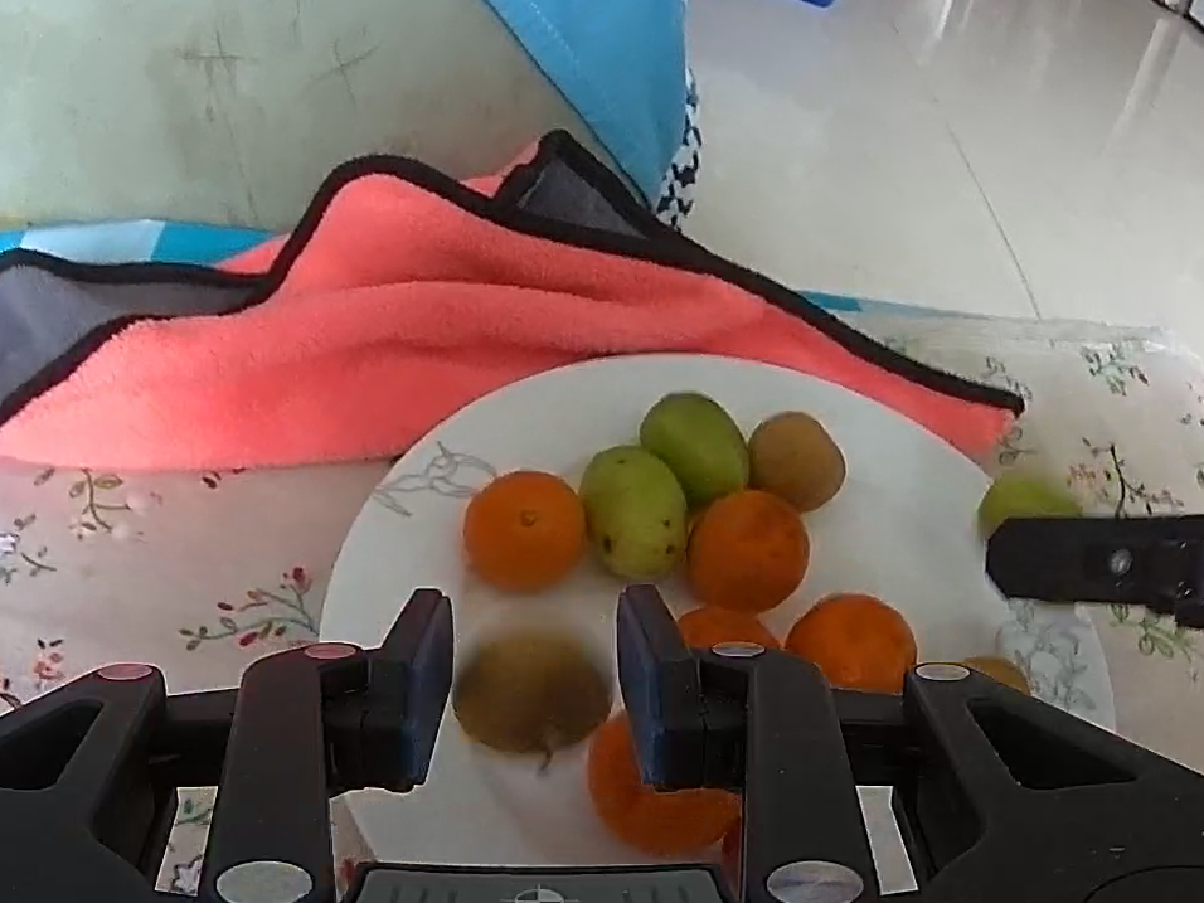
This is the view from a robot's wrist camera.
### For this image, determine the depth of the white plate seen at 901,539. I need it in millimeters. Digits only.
256

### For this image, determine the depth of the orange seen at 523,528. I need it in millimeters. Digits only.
223

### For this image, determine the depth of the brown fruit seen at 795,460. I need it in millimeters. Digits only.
253

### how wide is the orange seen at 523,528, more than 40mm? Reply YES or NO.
NO.

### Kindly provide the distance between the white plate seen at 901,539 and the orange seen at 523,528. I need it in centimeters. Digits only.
11.3

